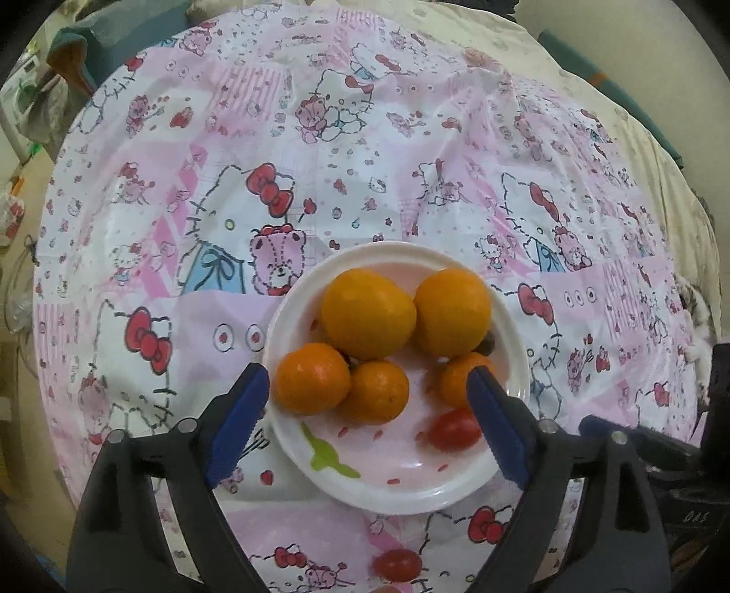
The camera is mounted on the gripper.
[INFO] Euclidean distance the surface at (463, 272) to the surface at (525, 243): 0.13 metres.
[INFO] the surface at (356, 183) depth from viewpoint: 0.23 metres.
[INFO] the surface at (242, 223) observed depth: 0.20 metres.
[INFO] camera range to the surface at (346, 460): 0.16 metres.
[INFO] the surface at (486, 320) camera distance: 0.18 metres.
